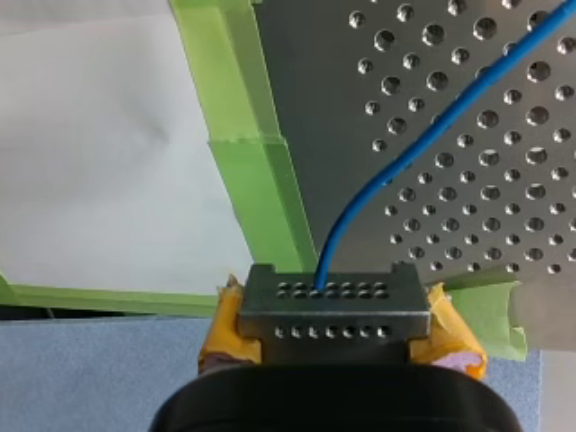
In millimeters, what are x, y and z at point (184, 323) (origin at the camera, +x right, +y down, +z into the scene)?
(-80, 83, 425)

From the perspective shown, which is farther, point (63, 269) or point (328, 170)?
point (63, 269)

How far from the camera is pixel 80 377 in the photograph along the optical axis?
46.4cm

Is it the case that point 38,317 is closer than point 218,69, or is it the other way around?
point 218,69

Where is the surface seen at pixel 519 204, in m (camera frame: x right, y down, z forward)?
(0.114, -0.006, 0.261)

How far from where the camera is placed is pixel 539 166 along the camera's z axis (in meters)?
0.244

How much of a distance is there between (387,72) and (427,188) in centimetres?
6.4

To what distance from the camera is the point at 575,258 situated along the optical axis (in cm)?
27.3

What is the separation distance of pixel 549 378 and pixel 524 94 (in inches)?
11.25

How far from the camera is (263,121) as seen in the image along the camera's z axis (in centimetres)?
27.6

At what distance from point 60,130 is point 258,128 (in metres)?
0.127

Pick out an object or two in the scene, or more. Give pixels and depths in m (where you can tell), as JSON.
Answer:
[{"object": "blue cable", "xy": [407, 153]}, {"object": "green tape", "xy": [254, 116], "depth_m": 0.276}]

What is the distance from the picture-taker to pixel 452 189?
27.0cm

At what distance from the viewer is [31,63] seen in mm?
302

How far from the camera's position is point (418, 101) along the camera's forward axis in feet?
0.805

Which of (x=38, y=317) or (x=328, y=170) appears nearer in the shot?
(x=328, y=170)

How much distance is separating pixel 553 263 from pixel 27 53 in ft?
0.977

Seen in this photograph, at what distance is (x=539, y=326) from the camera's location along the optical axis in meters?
0.309
